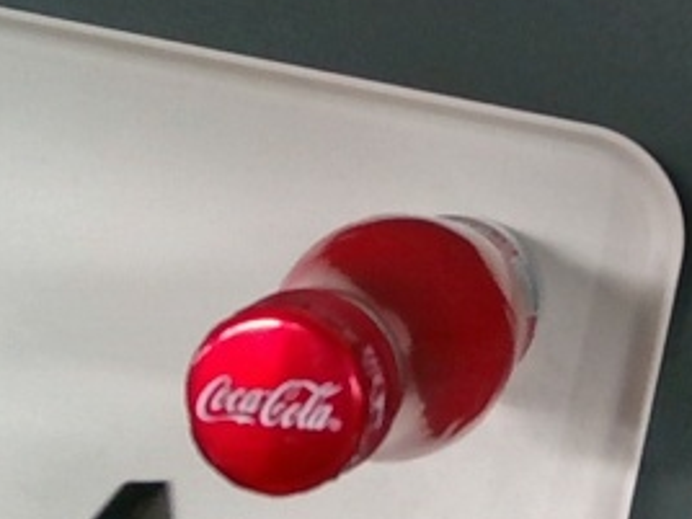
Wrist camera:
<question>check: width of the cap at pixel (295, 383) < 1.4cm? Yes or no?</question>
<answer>no</answer>
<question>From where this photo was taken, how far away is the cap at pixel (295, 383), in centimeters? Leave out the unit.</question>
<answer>14.6</answer>
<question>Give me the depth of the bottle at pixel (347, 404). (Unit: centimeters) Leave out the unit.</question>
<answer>14.6</answer>
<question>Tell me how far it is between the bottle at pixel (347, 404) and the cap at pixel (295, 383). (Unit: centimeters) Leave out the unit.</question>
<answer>0.8</answer>
